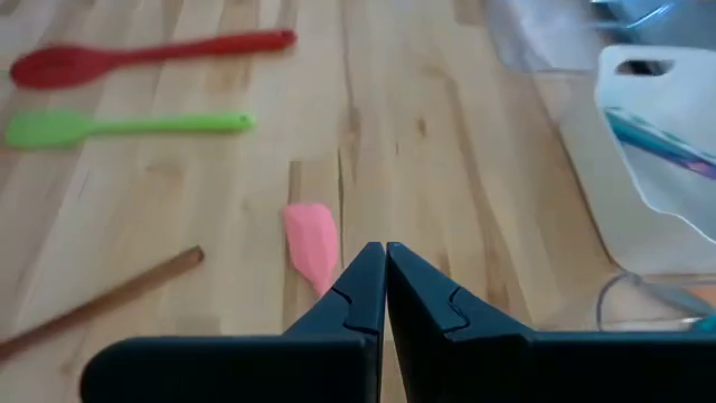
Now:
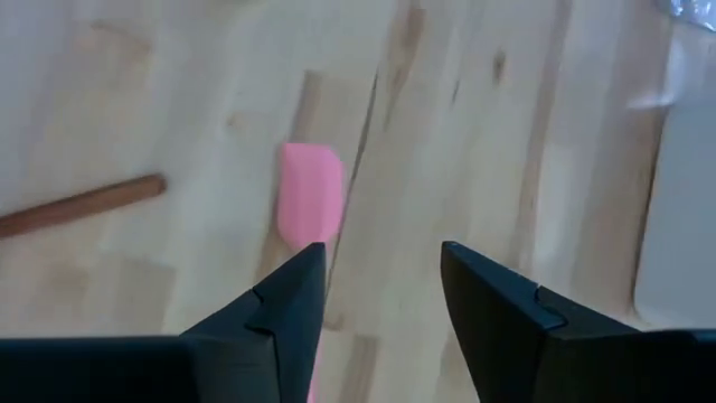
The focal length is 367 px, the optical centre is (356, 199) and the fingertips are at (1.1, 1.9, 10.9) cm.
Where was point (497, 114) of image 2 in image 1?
[433, 155]
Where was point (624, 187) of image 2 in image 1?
[554, 177]
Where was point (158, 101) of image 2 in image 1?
[190, 202]
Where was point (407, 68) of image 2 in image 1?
[358, 143]
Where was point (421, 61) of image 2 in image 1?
[366, 136]
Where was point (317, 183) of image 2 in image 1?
[315, 228]
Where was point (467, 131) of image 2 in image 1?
[415, 170]
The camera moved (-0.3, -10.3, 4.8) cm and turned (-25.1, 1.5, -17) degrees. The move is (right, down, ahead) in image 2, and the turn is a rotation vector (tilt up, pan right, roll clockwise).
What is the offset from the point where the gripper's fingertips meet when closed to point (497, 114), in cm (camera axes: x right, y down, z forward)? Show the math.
Match in image 1: (433, 155)
Lens distortion: small
Corrected for the turn = (433, 155) rotated by (25.1, -1.5, 17) degrees = (471, 3)
Disparity in y = 3 - 114 = -111 px
Pixels from centre = 3 - 199 = -196 px
Depth = (focal length * move down - pixels from centre * move ahead) / disparity = (367 * (-10.3) - (-196) * 4.8) / (-111) = (-3780.1 - (-940.8)) / (-111) = -2839.3 / (-111) = 25.6 cm
Right of the camera = (x - centre x) * depth / focal length = (497 - 356) * 25.6 / 367 = 9.8 cm
Down from the camera = (y - centre y) * depth / focal length = (114 - 199) * 25.6 / 367 = -5.9 cm
From the fingertips = (right, down, depth) - fingertips = (9.8, -5.9, 25.6) - (1.1, 1.9, 10.9) = (8.7, -7.8, 14.7) cm
Between the fingers? no
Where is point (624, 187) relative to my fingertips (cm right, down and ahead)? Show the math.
Match in image 1: (554, 177)
Lens distortion: small
Corrected for the turn = (554, 177) rotated by (25.1, -1.5, 17) degrees = (582, 71)
Disparity in y = 71 - 187 = -116 px
Pixels from centre = 71 - 199 = -128 px
Depth = (focal length * move down - pixels from centre * move ahead) / disparity = (367 * (-10.3) - (-128) * 4.8) / (-116) = (-3780.1 - (-614.4)) / (-116) = -3165.7 / (-116) = 27.3 cm
Right of the camera ~ 20.3 cm
Down from the camera ~ -0.9 cm
From the fingertips = (right, down, depth) - fingertips = (20.3, -0.9, 27.3) - (1.1, 1.9, 10.9) = (19.2, -2.8, 16.4) cm
Between the fingers? no
